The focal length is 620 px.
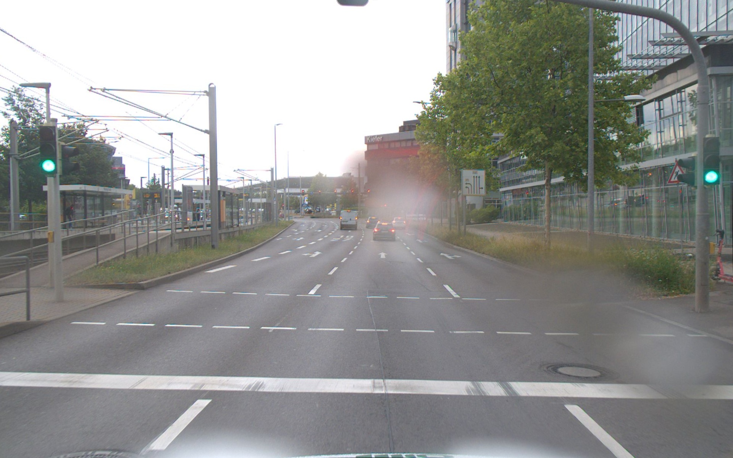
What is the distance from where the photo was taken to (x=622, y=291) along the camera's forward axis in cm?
1341

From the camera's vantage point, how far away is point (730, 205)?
28526 millimetres

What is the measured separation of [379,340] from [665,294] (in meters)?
7.90

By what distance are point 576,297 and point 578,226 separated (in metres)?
38.0

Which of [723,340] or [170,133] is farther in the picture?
[170,133]

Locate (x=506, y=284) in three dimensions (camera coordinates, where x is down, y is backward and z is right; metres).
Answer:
(1.51, -16.51, 3.59)

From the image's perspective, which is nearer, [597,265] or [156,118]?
[597,265]

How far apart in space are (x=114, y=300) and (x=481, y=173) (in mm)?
34046

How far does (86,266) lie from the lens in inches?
629

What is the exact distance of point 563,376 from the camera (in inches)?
256

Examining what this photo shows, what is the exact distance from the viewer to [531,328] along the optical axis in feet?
31.4

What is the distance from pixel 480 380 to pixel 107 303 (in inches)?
303

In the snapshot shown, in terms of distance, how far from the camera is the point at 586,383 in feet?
20.2

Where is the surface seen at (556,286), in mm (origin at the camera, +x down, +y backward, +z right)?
(1540, -16421, 4897)

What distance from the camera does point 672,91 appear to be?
32361 millimetres

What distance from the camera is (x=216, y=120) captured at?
2868 centimetres

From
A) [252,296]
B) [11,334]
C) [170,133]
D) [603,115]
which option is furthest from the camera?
[170,133]

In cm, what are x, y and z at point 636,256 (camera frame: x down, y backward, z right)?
(71, -1465, 627)

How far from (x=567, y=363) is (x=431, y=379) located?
190 cm

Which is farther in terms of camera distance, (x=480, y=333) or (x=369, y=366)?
(x=480, y=333)

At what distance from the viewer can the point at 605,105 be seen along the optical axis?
64.4 feet

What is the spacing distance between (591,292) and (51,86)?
12686mm

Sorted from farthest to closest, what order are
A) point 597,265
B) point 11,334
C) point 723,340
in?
point 597,265
point 723,340
point 11,334
